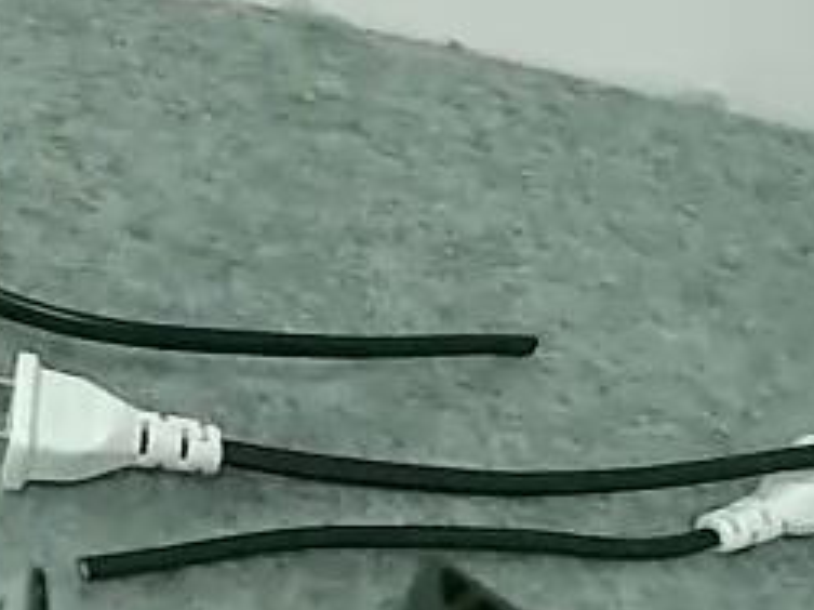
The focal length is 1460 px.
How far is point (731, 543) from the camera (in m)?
0.290
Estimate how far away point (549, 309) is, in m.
0.337
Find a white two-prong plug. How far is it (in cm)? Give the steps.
Location: (56, 426)
Edges: (67, 374), (76, 481)
Size in the image = √((76 − 67)² + (481 − 374)²) = 107 px
Real size ≈ 1.9 cm
Depth = focal length × real size / size in the image = 1460 × 1.9 / 107 = 25.9 cm
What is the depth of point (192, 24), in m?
0.382
